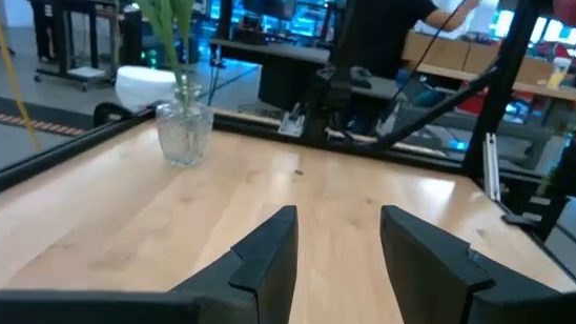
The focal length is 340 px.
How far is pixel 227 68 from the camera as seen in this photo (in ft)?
4.703

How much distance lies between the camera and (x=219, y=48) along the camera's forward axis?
1.391m

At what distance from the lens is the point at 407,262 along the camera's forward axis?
0.083 metres

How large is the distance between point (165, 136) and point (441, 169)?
589mm

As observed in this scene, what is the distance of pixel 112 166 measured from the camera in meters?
0.526

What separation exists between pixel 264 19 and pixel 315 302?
131.1cm

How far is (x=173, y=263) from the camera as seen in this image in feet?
1.149

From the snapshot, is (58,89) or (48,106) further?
(58,89)

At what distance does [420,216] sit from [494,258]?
12.0 centimetres

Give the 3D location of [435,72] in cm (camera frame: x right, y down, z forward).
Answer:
(98.3, -59.8, 221.2)

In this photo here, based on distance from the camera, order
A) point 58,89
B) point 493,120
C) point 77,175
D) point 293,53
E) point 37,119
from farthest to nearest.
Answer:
point 58,89
point 37,119
point 293,53
point 493,120
point 77,175

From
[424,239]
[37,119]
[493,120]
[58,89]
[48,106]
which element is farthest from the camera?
[58,89]

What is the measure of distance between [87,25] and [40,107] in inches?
74.80

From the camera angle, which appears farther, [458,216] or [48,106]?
[48,106]

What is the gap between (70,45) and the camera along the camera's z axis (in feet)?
14.684

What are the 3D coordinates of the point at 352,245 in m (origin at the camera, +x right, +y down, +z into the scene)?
(0.082, 0.106, 0.427)

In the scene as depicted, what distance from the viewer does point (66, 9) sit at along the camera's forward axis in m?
4.184

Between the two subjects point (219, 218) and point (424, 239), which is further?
point (219, 218)

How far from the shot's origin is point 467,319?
5.7cm

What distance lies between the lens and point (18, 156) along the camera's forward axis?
2.493 metres

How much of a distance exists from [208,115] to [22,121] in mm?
3328

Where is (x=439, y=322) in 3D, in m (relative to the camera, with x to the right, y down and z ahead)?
(0.031, 0.033, 0.067)

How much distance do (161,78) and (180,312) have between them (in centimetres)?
268.0
